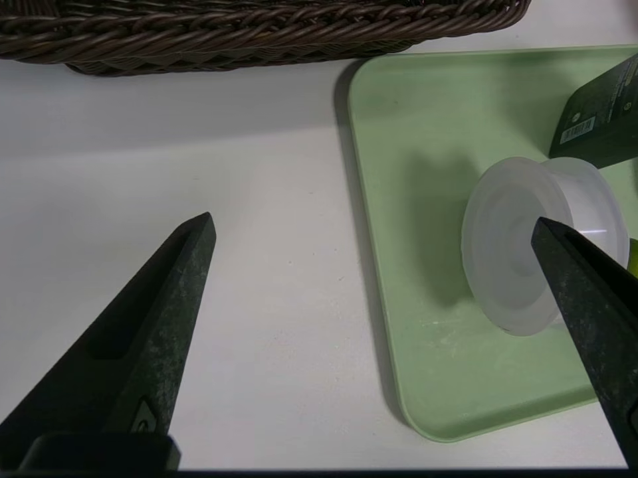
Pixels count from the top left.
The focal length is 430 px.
Question: Check: the surface at (473, 332) nearer than 70 cm to camera? Yes or no?
Answer: yes

Question: How much distance lies between the surface at (268, 184) and the surface at (348, 403), point to point?
Answer: 15.5 cm

Question: Find the distance between the surface at (206, 59) and the camera.
Answer: 27.1 cm

Question: Looking at this photo, what's the depth of the green tray at (419, 132)?
Answer: 31.0 cm

Question: Measure how far the green tray at (419, 132) and the surface at (473, 332) are from each other.
Answer: 14.9 cm

Question: Work out how far the surface at (171, 322) is from the camera's viewpoint.
Answer: 9.2 cm

